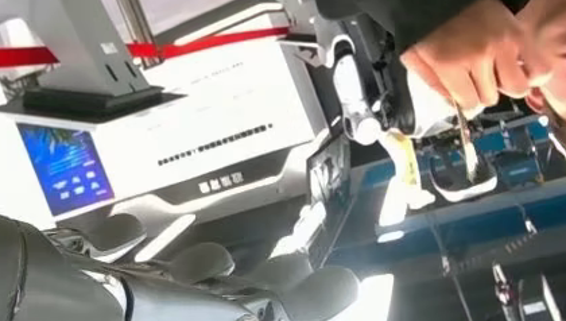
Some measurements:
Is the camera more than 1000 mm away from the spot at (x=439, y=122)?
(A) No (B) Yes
B
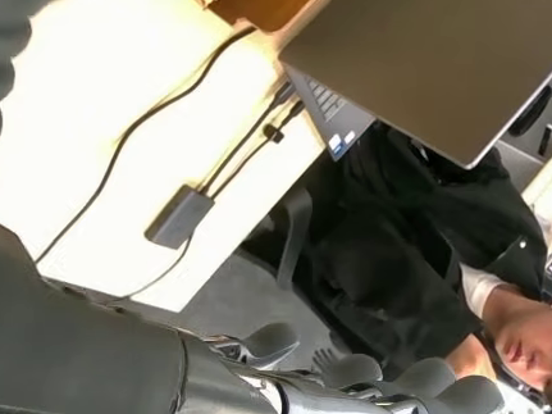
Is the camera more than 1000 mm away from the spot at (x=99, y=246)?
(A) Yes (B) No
B
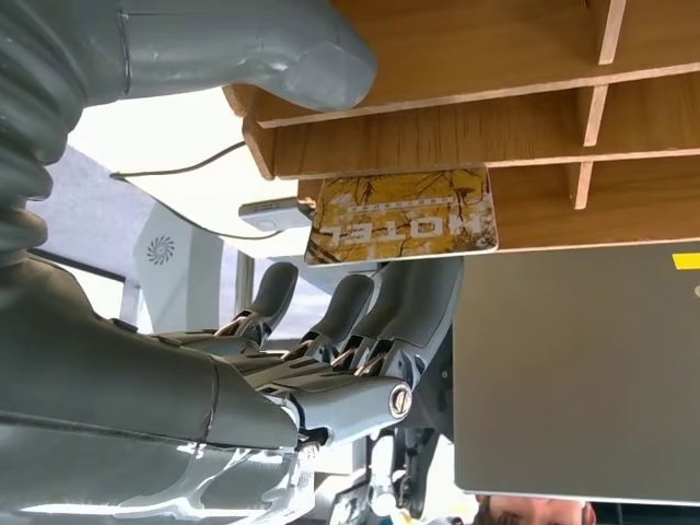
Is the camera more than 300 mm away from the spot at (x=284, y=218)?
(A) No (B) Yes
B
